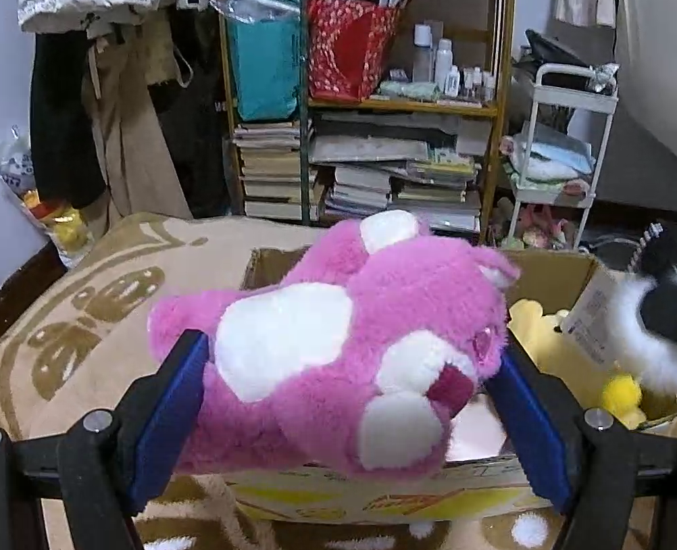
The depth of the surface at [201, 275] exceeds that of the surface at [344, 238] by 31.4 cm.
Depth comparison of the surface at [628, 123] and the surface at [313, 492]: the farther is the surface at [628, 123].
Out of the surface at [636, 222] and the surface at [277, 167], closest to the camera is the surface at [277, 167].
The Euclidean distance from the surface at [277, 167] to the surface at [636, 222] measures 122.6 cm.
